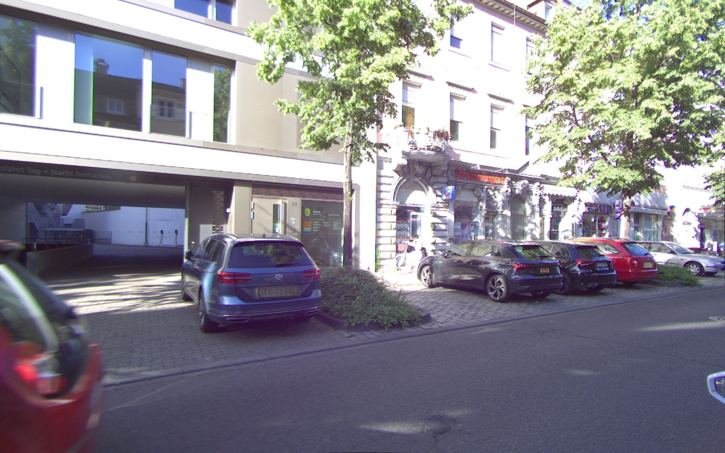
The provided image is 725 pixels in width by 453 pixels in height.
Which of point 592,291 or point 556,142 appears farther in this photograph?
point 556,142

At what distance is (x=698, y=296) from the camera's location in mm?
9695

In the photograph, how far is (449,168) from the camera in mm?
16137

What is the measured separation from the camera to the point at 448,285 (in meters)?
10.9

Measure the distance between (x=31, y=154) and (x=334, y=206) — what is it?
26205 millimetres

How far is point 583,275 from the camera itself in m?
9.67

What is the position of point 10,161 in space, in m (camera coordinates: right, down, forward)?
(-9.05, -1.67, 9.48)

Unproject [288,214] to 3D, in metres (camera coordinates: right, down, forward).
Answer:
(-2.59, -0.49, 12.47)

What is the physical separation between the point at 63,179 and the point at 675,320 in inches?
656

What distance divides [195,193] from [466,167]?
1122 cm

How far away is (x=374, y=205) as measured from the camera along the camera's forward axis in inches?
562

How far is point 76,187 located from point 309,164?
31.1ft

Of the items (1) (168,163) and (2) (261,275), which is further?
(1) (168,163)

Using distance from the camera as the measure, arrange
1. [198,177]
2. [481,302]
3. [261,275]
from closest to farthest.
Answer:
[261,275] → [481,302] → [198,177]

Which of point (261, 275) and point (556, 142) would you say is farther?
point (556, 142)

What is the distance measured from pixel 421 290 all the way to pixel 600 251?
4.99 m

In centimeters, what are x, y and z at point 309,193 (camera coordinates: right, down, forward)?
(-196, -120, 1292)

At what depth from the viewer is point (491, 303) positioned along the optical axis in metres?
8.23

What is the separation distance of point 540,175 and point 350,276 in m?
15.6

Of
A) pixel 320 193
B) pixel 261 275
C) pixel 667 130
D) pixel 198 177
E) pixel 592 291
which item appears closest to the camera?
pixel 261 275

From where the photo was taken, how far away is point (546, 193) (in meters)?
19.9

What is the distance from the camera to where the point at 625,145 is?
13792mm

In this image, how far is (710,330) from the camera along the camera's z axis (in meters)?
6.09
